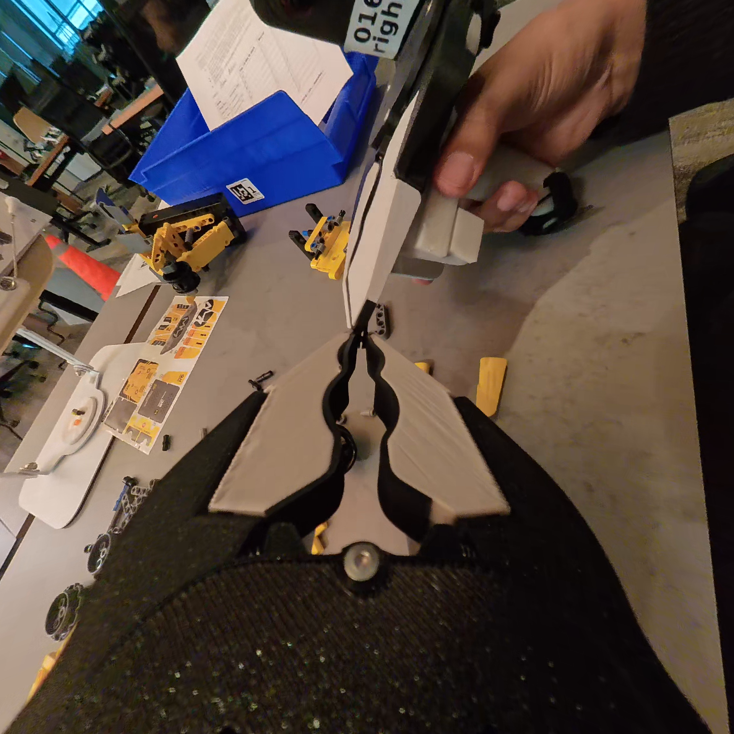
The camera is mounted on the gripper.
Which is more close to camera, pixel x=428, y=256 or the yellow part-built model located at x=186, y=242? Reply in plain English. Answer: Of pixel x=428, y=256 and the yellow part-built model located at x=186, y=242, the shallower in depth is pixel x=428, y=256.
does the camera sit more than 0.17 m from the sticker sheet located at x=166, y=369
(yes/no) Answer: yes
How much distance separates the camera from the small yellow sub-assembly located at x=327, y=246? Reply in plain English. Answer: The depth of the small yellow sub-assembly located at x=327, y=246 is 0.299 m.
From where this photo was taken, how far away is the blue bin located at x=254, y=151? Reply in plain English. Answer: Seen from the camera, the blue bin located at x=254, y=151 lies at a depth of 0.328 m.
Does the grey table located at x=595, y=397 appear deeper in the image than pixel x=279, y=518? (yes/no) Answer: yes
